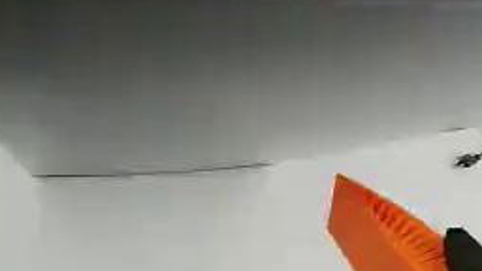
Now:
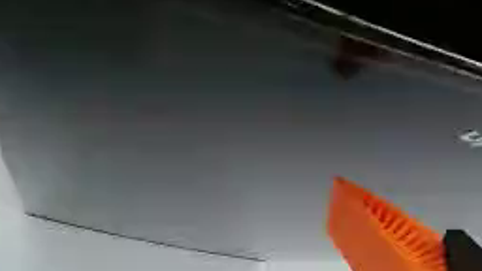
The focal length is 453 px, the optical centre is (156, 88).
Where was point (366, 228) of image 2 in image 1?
on the gripper
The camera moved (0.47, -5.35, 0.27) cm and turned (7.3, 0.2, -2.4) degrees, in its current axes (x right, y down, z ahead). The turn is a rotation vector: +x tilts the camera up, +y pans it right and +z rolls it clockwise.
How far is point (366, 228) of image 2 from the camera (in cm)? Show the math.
Same point in image 1: it moves with the camera, so can't triangulate
Estimated depth ≈ 15.6 cm
